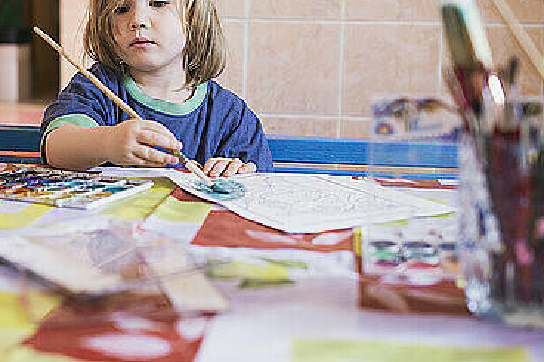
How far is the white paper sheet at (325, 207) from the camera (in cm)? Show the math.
Edges: (163, 173), (452, 211)
Physical span ≈ 31.5 cm
Apparent span = √((452 − 163)² + (211 − 173)²) = 291 px
Focal length ≈ 770 px
Depth = focal length × physical span ÷ apparent span = 770 × 31.5 ÷ 291 = 83.4 cm
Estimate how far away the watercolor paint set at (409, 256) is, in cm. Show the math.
Edges: (362, 258), (457, 259)
Physical span ≈ 7.7 cm
Apparent span = √((457 − 362)² + (259 − 258)²) = 95 px
Depth = focal length × physical span ÷ apparent span = 770 × 7.7 ÷ 95 = 62.4 cm
